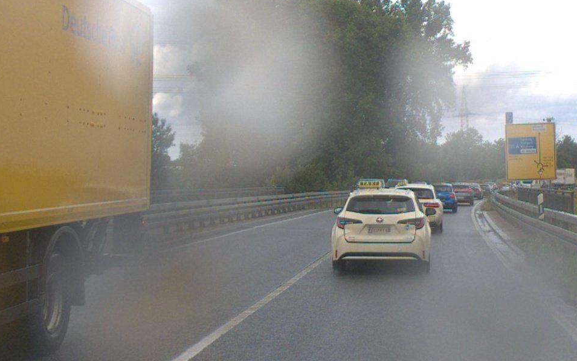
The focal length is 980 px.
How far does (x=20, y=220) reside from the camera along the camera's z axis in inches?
305

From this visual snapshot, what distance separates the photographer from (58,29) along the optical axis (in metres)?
8.61

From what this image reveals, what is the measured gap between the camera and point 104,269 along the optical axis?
10101 millimetres

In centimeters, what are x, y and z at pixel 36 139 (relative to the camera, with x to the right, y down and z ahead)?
(-202, -31, 819)

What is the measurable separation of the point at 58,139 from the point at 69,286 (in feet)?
4.37

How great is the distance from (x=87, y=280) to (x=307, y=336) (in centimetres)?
225

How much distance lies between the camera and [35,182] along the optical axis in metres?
8.18

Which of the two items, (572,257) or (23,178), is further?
(572,257)

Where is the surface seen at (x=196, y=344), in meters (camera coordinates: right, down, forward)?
(-0.89, 1.52, 9.68)

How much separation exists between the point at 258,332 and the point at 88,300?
1713mm

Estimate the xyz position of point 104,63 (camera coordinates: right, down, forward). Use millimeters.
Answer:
(-1779, -1088, 9798)

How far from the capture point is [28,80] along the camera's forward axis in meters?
8.02

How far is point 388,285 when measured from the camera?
15.3m

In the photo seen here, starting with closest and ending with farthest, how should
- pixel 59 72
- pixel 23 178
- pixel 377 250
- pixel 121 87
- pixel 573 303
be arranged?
pixel 23 178 < pixel 59 72 < pixel 121 87 < pixel 573 303 < pixel 377 250

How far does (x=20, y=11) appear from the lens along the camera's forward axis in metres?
7.80

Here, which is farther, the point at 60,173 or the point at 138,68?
the point at 138,68

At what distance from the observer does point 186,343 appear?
950 centimetres

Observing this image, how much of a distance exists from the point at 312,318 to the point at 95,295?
2544 millimetres

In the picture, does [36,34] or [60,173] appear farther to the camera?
[60,173]

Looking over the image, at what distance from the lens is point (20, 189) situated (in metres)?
7.79

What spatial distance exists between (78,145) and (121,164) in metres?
1.21

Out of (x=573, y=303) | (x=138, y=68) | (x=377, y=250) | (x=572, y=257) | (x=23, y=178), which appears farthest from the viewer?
(x=572, y=257)

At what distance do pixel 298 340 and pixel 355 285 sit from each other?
18.7ft
